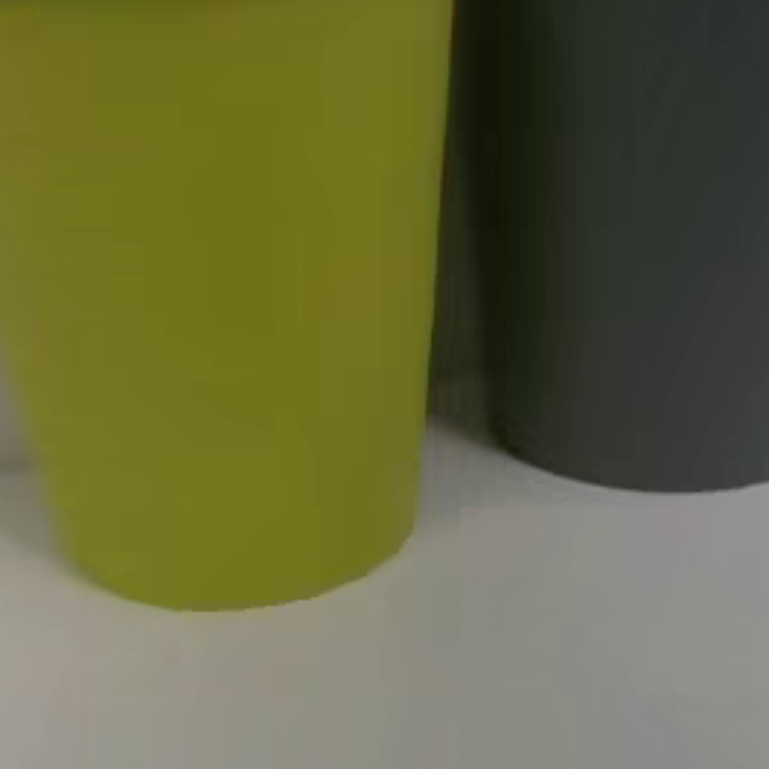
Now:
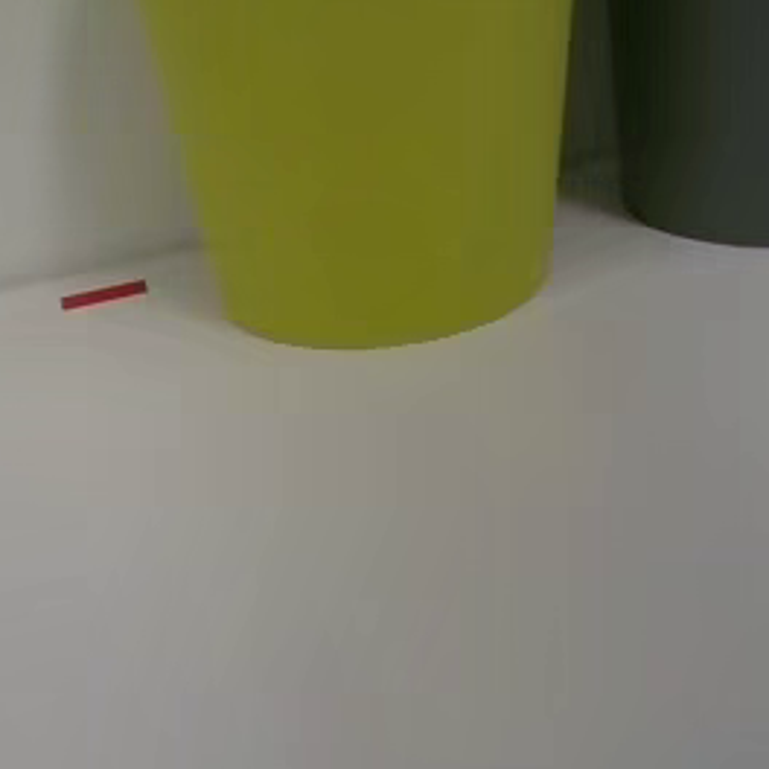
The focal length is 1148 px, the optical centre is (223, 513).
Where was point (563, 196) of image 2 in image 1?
[434, 419]
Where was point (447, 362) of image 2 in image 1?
[318, 631]
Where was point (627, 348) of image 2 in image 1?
[514, 619]
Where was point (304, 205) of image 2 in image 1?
[157, 458]
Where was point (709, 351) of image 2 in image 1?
[602, 625]
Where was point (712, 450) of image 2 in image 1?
[618, 766]
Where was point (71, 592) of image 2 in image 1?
out of view
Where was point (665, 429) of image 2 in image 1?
[564, 734]
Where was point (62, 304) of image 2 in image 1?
out of view
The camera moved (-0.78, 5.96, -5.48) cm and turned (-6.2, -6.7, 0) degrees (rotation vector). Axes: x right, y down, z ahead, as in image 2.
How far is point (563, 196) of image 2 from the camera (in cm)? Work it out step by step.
Same point in image 1: (434, 419)
Lens distortion: small
With the camera's turn undone = (434, 419) rotated by (6.2, 6.7, 0) degrees = (581, 288)
Disparity in y = 288 − 196 = 92 px
Pixels from centre = 288 − 513 = -225 px
Depth = (focal length × move down − pixels from centre × move ahead) / disparity = (1148 × 5.96 − (-225) × (-5.48)) / 92 = (6842.08 − 1233) / 92 = 5609.08 / 92 = 61.0 cm
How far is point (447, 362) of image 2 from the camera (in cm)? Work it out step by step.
Same point in image 1: (318, 631)
Lens distortion: small
With the camera's turn undone = (318, 631) rotated by (6.2, 6.7, 0) degrees = (454, 507)
Disparity in y = 507 − 362 = 145 px
Pixels from centre = 507 − 513 = -6 px
Depth = (focal length × move down − pixels from centre × move ahead) / disparity = (1148 × 5.96 − (-6) × (-5.48)) / 145 = (6842.08 − 32.88) / 145 = 6809.2 / 145 = 47.0 cm
